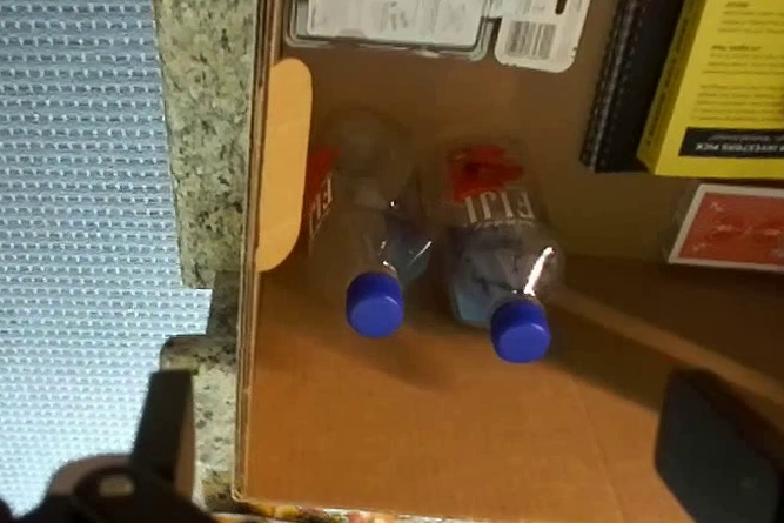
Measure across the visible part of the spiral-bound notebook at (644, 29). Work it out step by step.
Actual span ≈ 3.6 cm
Opposite edges: (615, 22), (672, 37)
Span in the image = sqrt((672 - 615)^2 + (37 - 22)^2) = 59 px
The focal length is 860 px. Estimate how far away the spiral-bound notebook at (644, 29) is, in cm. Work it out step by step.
Distance from the camera = focal length * actual span / span in the image = 860 * 3.6 / 59 = 52.5 cm
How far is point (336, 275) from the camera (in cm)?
47.8
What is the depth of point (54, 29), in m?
1.422
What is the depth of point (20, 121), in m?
1.532
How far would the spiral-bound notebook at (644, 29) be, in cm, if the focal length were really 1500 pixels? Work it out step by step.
Distance from the camera = focal length * actual span / span in the image = 1500 * 3.6 / 59 = 91.5 cm
